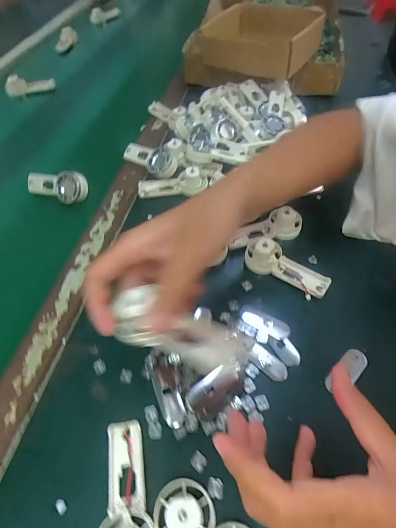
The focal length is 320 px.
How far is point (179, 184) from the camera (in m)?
0.418
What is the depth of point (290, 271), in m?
0.327
